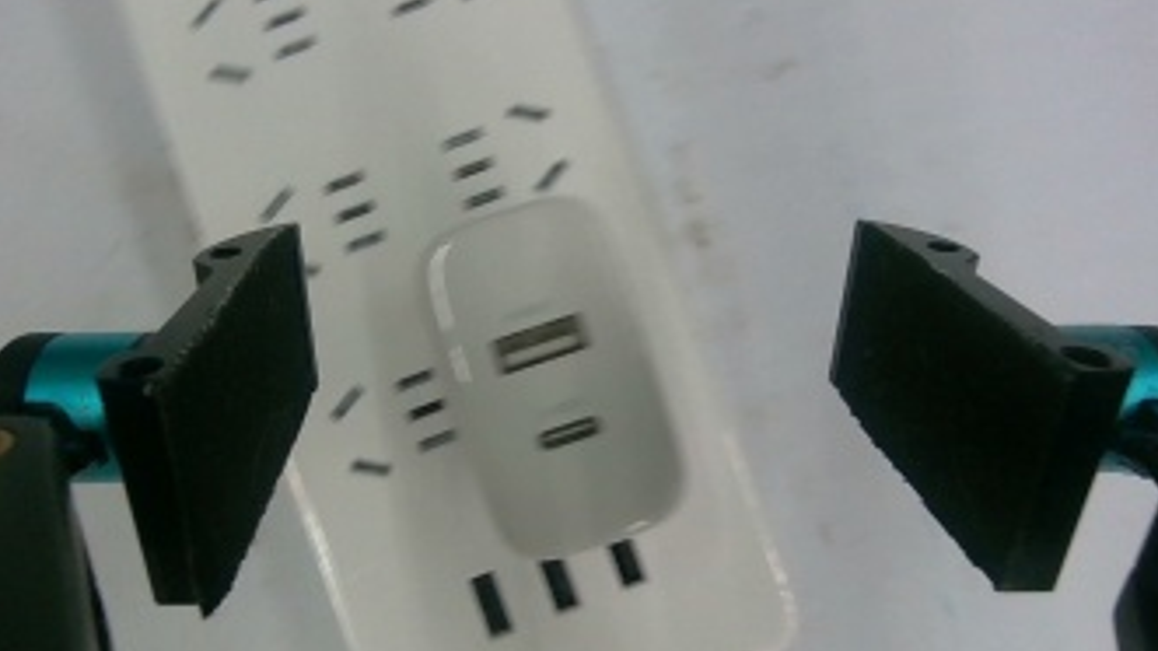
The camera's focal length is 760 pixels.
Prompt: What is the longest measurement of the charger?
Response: about 69 millimetres

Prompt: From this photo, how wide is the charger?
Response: about 40 millimetres

